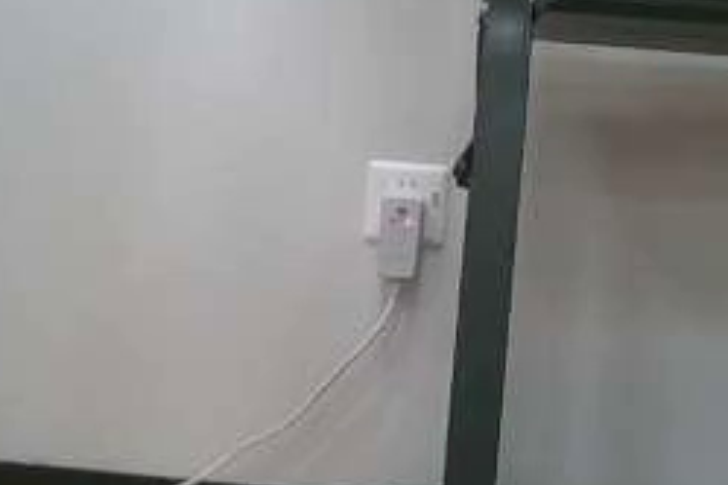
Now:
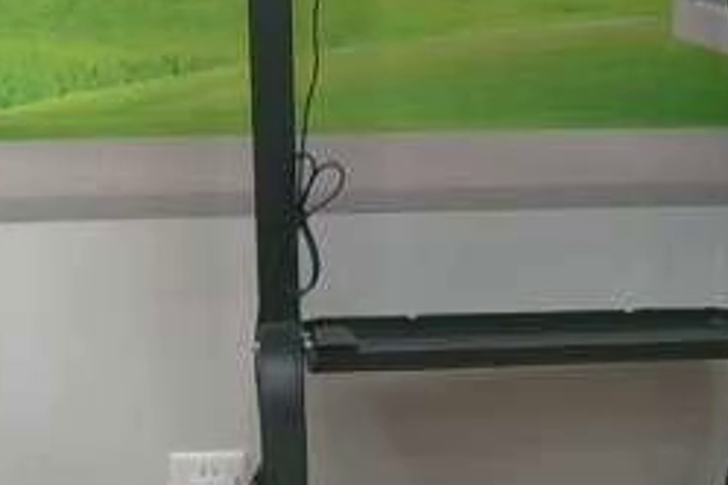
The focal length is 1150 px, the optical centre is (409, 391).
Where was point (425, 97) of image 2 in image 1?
out of view
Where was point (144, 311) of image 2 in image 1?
[362, 5]
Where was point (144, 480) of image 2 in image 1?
[341, 187]
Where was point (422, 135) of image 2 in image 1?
out of view
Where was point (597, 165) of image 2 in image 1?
out of view
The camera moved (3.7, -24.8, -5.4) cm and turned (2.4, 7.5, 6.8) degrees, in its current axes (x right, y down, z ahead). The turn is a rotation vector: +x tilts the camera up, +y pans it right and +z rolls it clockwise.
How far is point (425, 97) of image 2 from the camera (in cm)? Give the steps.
Same point in image 1: out of view, so can't triangulate
Estimated depth ≈ 122.6 cm
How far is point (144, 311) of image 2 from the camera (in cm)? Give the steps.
Same point in image 1: (362, 5)
Lens distortion: small
Without the rotation = (362, 5) rotated by (-2.4, -7.5, -6.8) degrees = (168, 69)
Shift in y = 69 − 311 = -242 px
Pixels from centre = 69 − 391 = -322 px
Depth = (focal length × move down − pixels from centre × move ahead) / shift = (1150 × (-24.8) − (-322) × (-5.4)) / (-242) = (-28520 − 1738.8) / (-242) = -30258.8 / (-242) = 125.0 cm
